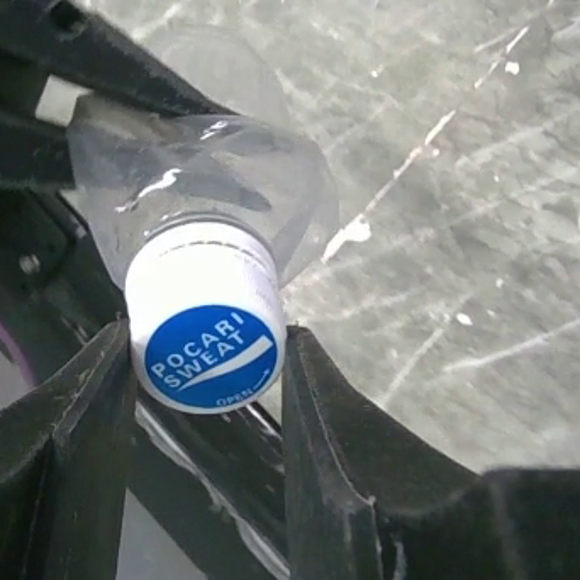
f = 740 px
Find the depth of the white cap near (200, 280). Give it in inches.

5.2 in from the camera.

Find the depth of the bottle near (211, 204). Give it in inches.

6.1 in from the camera.

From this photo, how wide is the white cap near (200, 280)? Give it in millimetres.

It's about 28 mm across.

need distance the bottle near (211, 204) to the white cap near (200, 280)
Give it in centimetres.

The distance is about 2.6 cm.

